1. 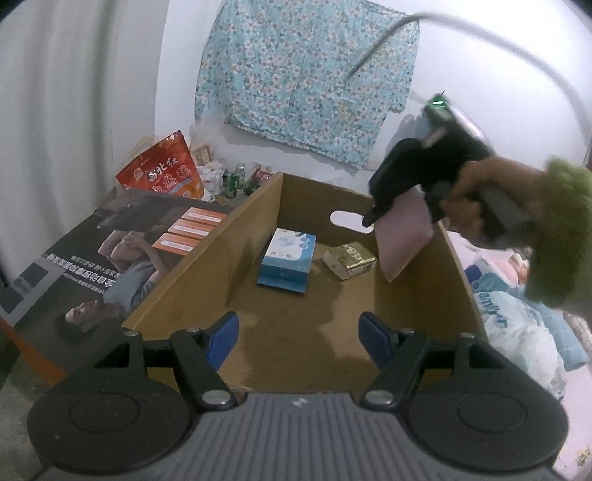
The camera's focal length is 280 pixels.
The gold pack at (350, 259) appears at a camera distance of 42.6 cm.
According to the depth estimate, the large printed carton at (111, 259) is 42.0 cm from the camera.
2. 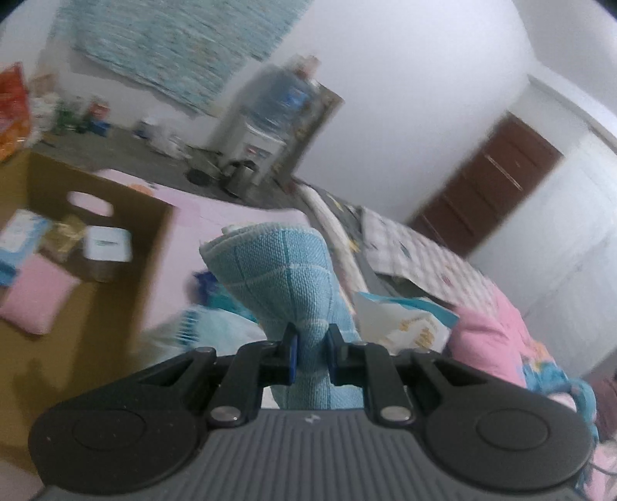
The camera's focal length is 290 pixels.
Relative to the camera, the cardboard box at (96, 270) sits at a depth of 32.8 cm.
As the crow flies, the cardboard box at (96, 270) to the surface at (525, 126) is 355.1 cm.
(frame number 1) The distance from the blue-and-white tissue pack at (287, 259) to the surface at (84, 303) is 33.0 cm.
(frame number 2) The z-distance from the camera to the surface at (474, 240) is 263.9 cm.
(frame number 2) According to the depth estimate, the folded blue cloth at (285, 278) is 12.5 cm from the camera.
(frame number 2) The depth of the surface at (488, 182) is 257.4 cm.
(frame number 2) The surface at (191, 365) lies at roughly 7.9 cm from the camera.
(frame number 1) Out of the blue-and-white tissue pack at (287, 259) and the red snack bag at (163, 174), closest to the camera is the blue-and-white tissue pack.
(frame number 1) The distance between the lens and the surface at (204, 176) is 165.3 cm.
